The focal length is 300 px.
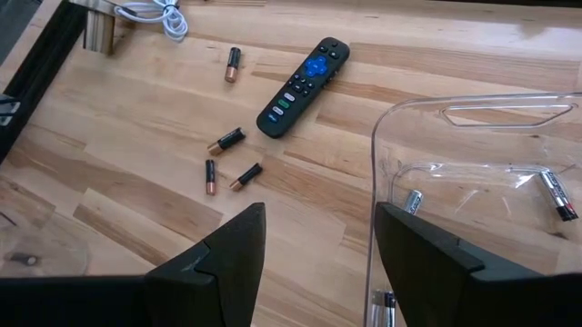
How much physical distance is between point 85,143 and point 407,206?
1.549 ft

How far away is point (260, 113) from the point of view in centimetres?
35.0

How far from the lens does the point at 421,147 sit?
0.301 meters

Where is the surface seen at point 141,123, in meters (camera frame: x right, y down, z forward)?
(-0.227, -0.059, 0.431)

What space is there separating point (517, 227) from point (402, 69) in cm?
19.5

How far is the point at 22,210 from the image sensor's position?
0.451m

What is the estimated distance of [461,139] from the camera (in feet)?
0.957

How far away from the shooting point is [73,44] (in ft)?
1.802

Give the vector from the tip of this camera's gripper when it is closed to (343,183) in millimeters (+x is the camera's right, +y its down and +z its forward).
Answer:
(40, 3, 205)

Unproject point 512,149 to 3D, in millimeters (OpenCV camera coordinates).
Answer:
(203, -14, 275)

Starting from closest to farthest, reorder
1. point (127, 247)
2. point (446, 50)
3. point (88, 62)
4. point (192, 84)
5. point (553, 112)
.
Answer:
point (553, 112) → point (446, 50) → point (127, 247) → point (192, 84) → point (88, 62)

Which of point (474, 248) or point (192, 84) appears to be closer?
point (474, 248)

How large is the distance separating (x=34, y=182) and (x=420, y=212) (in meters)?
0.564

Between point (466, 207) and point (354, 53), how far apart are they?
0.703 ft

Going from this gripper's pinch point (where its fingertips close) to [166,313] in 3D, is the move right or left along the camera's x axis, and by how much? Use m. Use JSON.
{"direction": "left", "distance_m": 0.028}

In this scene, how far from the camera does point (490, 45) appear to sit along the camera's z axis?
1.022ft

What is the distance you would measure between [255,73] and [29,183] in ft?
1.333

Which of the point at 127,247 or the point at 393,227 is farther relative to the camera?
the point at 127,247

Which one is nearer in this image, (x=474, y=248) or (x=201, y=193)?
(x=474, y=248)

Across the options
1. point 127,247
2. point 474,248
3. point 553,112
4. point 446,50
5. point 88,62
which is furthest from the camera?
point 88,62

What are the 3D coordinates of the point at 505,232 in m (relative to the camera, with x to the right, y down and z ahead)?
(0.184, 0.060, 0.257)

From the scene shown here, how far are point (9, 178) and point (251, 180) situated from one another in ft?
1.451

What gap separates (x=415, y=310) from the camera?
0.079 meters

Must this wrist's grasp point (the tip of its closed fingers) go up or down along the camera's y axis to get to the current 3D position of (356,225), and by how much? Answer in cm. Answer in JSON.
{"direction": "down", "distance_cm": 4.3}

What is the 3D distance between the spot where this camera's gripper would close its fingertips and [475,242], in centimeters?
21.9

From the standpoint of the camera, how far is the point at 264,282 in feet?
1.008

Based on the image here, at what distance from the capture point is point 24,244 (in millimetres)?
428
